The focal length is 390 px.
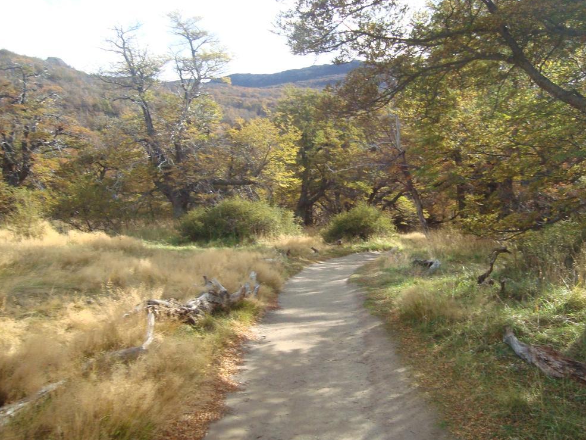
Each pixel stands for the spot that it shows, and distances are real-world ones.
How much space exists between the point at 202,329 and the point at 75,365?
2241 millimetres

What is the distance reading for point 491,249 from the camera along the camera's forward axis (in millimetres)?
12011

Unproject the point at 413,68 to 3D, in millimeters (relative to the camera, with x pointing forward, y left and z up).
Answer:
(7381, -2281, 2870)

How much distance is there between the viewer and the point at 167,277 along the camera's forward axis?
26.9ft

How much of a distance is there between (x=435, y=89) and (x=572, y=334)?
5.39 meters

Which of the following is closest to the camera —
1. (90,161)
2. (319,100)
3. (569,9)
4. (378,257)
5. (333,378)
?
(333,378)

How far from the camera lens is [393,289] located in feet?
28.6

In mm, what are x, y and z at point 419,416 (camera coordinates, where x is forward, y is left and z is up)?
(3571, -1159, -1804)

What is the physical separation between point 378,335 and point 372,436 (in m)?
2.89

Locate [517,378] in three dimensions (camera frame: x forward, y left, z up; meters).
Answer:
(3.83, -2.21, -1.56)

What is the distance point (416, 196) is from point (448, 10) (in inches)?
461

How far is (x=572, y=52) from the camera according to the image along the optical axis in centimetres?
675

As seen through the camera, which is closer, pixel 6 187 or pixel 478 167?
pixel 478 167

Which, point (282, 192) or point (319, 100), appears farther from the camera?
point (282, 192)

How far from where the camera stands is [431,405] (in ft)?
12.3

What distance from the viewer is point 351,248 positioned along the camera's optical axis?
21.2m

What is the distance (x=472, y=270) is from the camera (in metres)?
8.97

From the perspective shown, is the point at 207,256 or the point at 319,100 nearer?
the point at 319,100

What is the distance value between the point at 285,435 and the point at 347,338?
2.95m

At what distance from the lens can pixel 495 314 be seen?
5143 mm

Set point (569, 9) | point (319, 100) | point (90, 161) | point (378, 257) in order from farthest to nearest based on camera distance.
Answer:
point (90, 161), point (378, 257), point (319, 100), point (569, 9)

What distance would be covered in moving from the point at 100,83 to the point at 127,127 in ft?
22.6

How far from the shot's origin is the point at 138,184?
24263 mm
